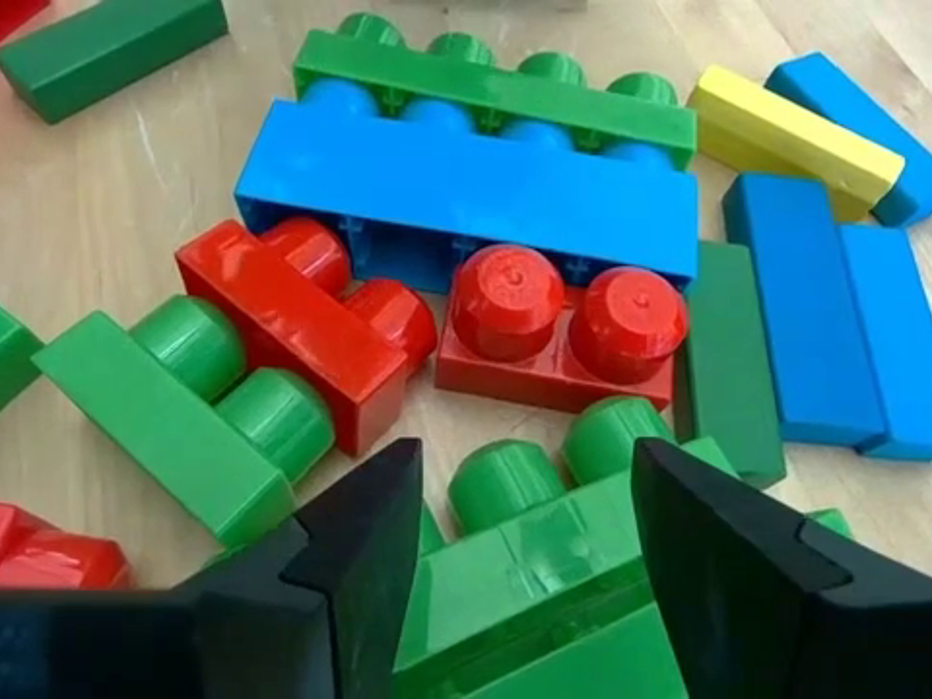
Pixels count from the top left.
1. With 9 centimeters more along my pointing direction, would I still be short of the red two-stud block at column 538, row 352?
nope
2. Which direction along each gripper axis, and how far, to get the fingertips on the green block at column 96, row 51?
13.7 centimeters to the left / 7.7 centimeters up / 13.6 centimeters forward
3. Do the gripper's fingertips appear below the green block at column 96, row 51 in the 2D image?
yep
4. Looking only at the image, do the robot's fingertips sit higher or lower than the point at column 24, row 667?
higher
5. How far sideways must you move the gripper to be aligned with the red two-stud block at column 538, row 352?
0.7 centimeters to the right
